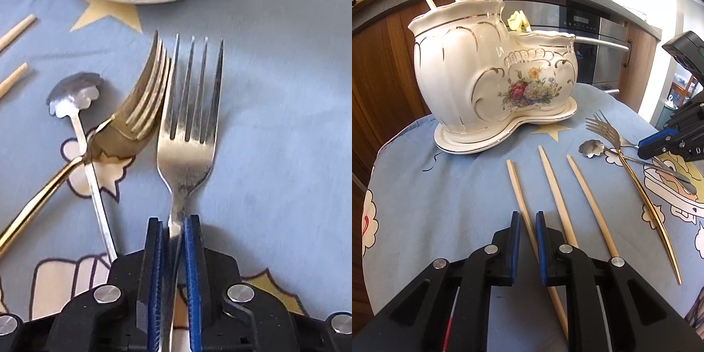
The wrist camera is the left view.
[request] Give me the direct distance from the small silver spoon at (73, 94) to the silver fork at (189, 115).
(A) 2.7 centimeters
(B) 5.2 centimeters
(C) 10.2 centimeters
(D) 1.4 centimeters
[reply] B
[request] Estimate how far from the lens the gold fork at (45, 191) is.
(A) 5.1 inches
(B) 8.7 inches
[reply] A
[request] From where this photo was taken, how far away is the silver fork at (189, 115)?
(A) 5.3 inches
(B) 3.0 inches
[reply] A
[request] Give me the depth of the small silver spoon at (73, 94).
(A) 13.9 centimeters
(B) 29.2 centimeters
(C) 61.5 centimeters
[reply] A
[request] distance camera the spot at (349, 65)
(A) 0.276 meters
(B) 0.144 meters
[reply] B
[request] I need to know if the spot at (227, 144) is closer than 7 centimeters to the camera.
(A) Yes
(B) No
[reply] B
